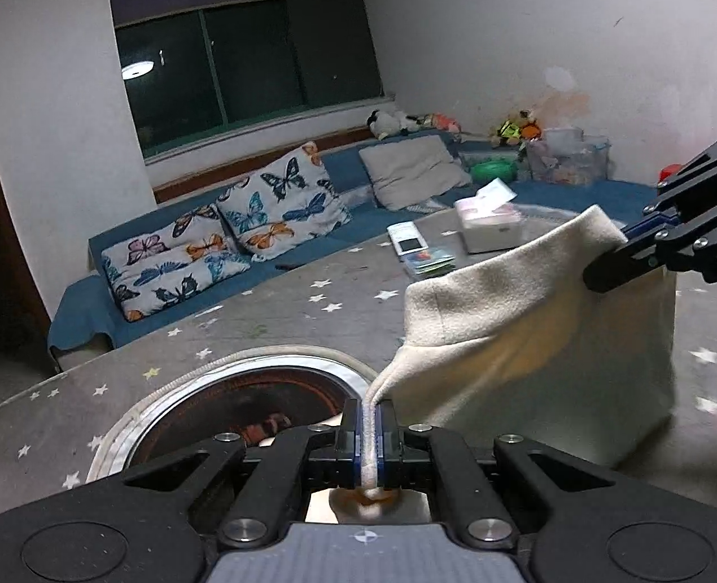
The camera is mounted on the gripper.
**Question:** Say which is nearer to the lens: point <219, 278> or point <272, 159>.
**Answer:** Point <219, 278>, by the look of it.

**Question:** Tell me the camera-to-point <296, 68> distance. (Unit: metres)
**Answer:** The camera is 2.96 meters from point <296, 68>.

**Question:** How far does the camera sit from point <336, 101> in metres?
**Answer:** It's about 3.20 meters away.

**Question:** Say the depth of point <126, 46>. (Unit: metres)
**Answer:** 2.22 meters or so.

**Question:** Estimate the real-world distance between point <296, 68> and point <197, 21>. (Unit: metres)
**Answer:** I get 0.89 meters.

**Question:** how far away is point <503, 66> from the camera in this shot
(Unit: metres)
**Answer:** Roughly 2.31 meters.

